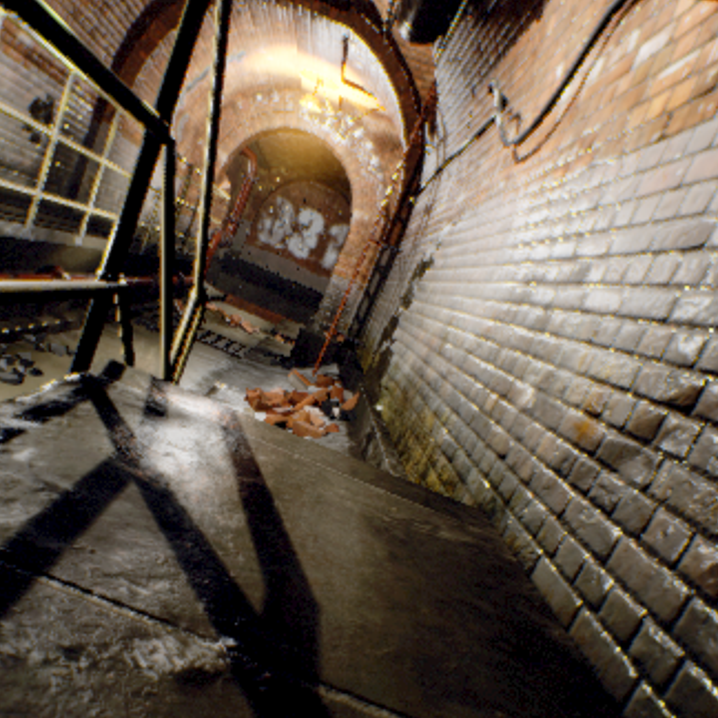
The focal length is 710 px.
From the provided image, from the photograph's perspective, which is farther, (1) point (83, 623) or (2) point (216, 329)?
(2) point (216, 329)

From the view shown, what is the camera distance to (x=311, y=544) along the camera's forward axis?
4.86 feet

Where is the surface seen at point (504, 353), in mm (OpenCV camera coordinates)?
(598, 1, 3126)

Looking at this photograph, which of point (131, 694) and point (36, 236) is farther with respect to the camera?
point (36, 236)

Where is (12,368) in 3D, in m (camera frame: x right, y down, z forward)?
(-2.66, 0.09, 5.23)

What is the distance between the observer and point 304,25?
37.6 ft

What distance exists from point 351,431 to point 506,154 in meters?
2.31

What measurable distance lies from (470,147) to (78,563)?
6.19 m

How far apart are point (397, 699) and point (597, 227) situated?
2.06m

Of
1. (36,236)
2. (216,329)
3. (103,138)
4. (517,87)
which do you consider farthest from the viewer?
(216,329)

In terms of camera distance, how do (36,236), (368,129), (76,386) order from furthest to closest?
(368,129) → (36,236) → (76,386)

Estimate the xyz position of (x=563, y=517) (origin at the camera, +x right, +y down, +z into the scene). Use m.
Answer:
(0.54, 0.43, 1.90)

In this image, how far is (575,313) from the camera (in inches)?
99.2

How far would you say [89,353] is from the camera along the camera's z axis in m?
2.10

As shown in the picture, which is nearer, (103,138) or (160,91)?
(160,91)

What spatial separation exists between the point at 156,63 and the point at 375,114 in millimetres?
5037

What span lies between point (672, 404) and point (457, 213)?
15.2 ft

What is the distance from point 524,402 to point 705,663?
4.84 feet

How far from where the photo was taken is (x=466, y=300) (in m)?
4.38

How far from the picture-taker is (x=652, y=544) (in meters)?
1.48

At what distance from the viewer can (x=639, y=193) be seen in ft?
7.97

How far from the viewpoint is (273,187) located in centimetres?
3042

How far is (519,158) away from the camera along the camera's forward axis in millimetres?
4501
